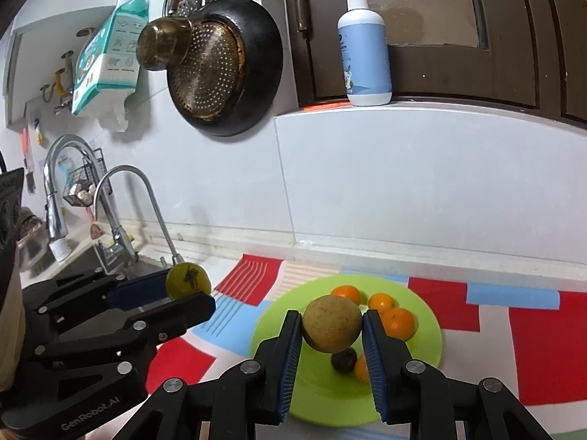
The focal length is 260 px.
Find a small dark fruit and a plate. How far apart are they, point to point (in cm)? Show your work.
Small dark fruit: at (344, 361), depth ≈ 24.3 cm
Plate: at (320, 401), depth ≈ 22.3 cm
Difference in the image plane ≈ 4.3 cm
Depth difference = 24.3 - 22.3 = 2.0 cm
Distance = √(difference in the image plane² + depth difference²) = √(4.3² + 2.0²) = 4.7 cm
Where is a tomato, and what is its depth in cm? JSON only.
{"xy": [188, 280], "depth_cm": 13.6}
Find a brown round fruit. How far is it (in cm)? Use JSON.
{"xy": [332, 322], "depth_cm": 10.8}
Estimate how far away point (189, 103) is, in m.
0.305
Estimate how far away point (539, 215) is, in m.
0.260
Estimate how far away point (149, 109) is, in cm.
38.2
